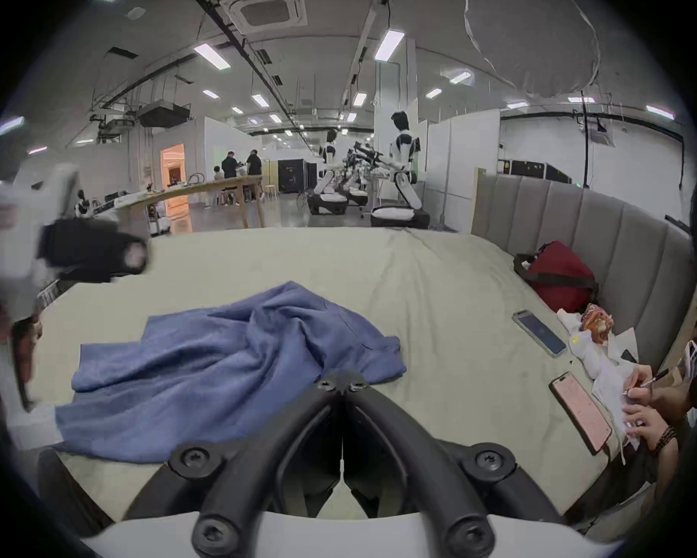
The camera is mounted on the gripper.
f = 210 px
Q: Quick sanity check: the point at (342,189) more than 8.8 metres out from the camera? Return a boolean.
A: false
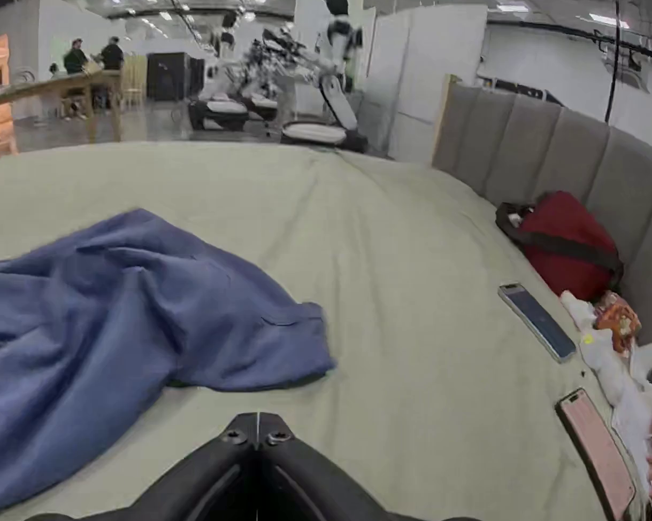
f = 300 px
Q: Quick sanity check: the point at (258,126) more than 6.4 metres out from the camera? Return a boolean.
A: false
